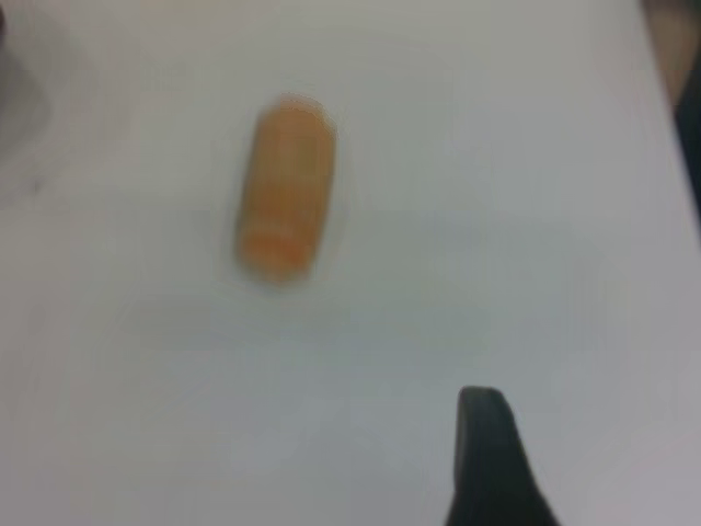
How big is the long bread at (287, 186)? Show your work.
Real span: about 14.3 cm
Endpoints: (270, 281), (303, 101)
Apparent span = sqrt((303 - 270)^2 + (281 - 101)^2) = 183 px
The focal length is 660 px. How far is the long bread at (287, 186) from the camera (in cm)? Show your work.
Distance from the camera = focal length * real span / apparent span = 660 * 14.3 / 183 = 51.6 cm
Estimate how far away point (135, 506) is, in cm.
40.7
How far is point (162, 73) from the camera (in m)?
0.573
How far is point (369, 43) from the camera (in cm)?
60.4
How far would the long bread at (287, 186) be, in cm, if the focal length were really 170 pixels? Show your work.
Distance from the camera = focal length * real span / apparent span = 170 * 14.3 / 183 = 13.3 cm
